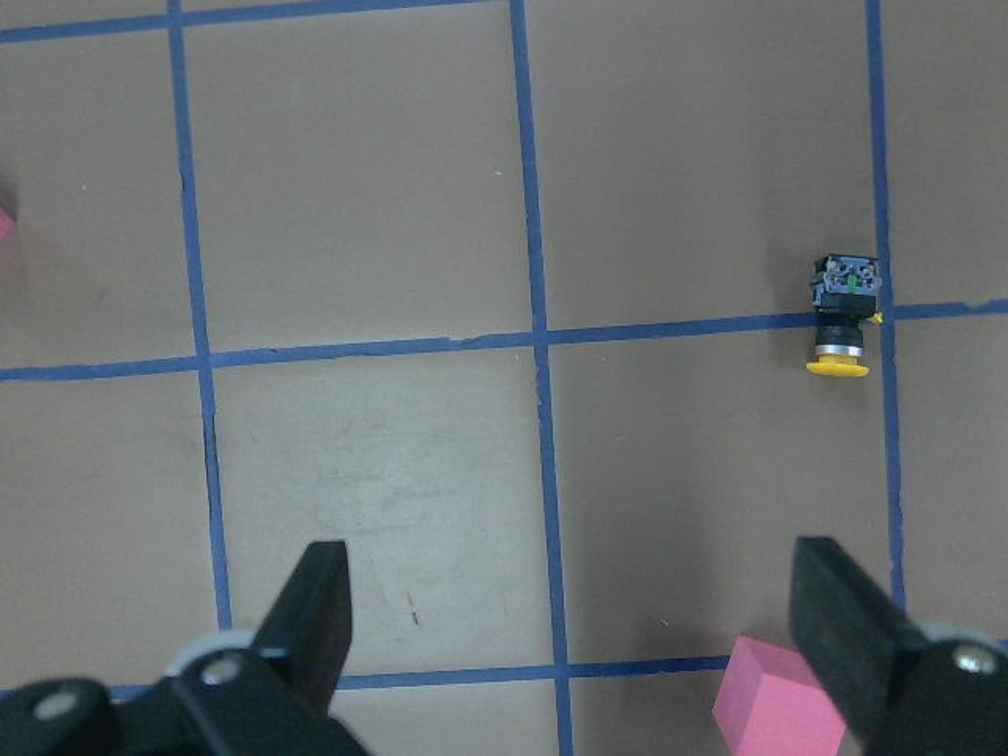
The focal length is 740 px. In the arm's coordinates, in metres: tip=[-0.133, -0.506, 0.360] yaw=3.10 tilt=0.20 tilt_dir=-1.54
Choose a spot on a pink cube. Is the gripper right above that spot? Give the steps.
Pink cube: pixel (772, 707)
Spot straight below the gripper: (553, 425)
Offset right in the image ≈ 0.133 m
Offset up in the image ≈ -0.173 m
Image right, in the arm's axes = (cos(yaw), sin(yaw)) = (cos(3.10), sin(3.10)) = (-0.999, 0.042)
Image up, in the arm's axes = (-sin(yaw), cos(yaw)) = (-0.042, -0.999)
Move = offset right × image right + offset up × image up = 0.133 × (-0.999, 0.042) + (-0.173) × (-0.042, -0.999) = (-0.126, 0.178) m
Target = tip + move = (-0.133, -0.506) + (-0.126, 0.178) = (-0.259, -0.328) m
Distance to move = √((-0.126)² + 0.178²) = 0.218 m
Lined up (within 0.02 m)? 0.218 ≥ 0.02, so no
